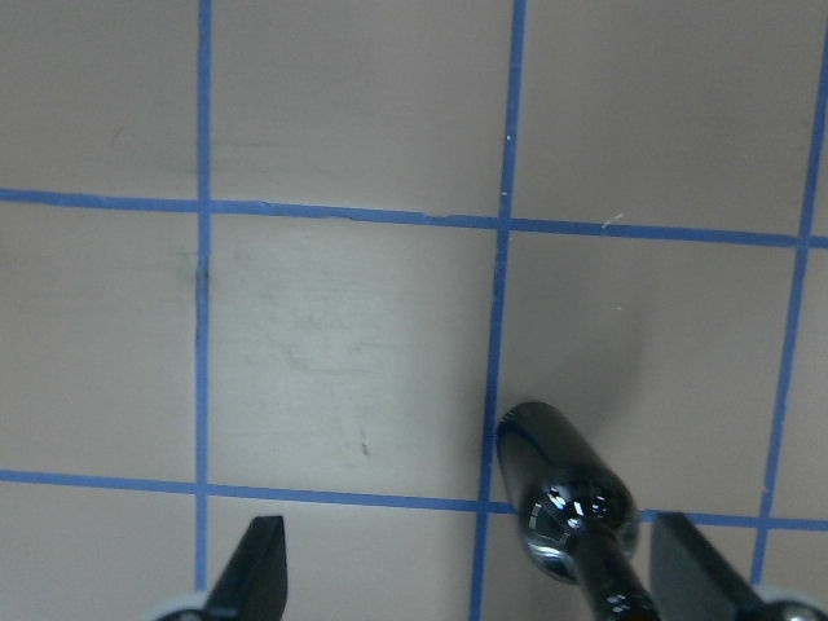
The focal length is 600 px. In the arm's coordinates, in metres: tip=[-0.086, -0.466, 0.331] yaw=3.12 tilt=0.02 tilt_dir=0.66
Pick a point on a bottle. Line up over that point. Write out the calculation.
Bottle: pixel (569, 512)
Spot straight below the gripper: (439, 334)
Offset right in the image ≈ 0.070 m
Offset up in the image ≈ -0.076 m
Image right, in the arm's axes = (cos(yaw), sin(yaw)) = (cos(3.12), sin(3.12)) = (-1.000, 0.022)
Image up, in the arm's axes = (-sin(yaw), cos(yaw)) = (-0.022, -1.000)
Move = offset right × image right + offset up × image up = 0.070 × (-1.000, 0.022) + (-0.076) × (-0.022, -1.000) = (-0.068, 0.078) m
Target = tip + move = (-0.086, -0.466) + (-0.068, 0.078) = (-0.154, -0.388) m
Distance to move = √((-0.068)² + 0.078²) = 0.103 m
Already lined up (within 0.02 m)? 0.103 ≥ 0.02, so no
